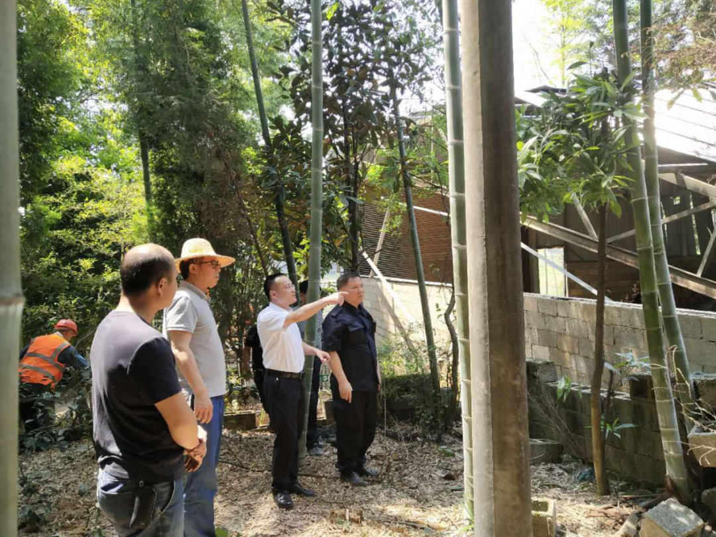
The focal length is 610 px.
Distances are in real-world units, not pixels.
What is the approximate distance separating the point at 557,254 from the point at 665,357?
13064mm

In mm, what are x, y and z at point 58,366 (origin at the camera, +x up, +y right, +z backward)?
(-835, -2544, -5164)

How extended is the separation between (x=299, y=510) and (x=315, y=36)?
10.6 ft

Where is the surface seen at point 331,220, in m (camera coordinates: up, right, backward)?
(0.44, -0.24, -5.63)

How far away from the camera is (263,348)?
13.2 ft

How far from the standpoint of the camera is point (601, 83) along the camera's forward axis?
11.1 feet

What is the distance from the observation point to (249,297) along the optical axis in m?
6.75

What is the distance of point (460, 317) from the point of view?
9.12 ft

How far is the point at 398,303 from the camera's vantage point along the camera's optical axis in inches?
378

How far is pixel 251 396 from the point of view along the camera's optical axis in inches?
266

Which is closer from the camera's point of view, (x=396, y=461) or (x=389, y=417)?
(x=396, y=461)

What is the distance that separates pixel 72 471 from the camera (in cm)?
471

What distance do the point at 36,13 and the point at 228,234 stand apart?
108 inches

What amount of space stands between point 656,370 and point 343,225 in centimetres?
316

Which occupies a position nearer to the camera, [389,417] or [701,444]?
[701,444]

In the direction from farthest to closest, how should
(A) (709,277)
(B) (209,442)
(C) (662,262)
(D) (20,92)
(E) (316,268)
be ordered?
(A) (709,277), (D) (20,92), (E) (316,268), (C) (662,262), (B) (209,442)

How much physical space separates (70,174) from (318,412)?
7632 millimetres

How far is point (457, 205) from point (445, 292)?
615 centimetres

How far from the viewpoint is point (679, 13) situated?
17.1ft

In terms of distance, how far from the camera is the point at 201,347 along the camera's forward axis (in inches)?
122

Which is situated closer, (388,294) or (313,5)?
(313,5)

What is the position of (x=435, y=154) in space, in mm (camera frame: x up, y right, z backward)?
(1185, 800, -6309)

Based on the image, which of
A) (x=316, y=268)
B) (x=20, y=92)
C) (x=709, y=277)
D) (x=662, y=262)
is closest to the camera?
(x=662, y=262)
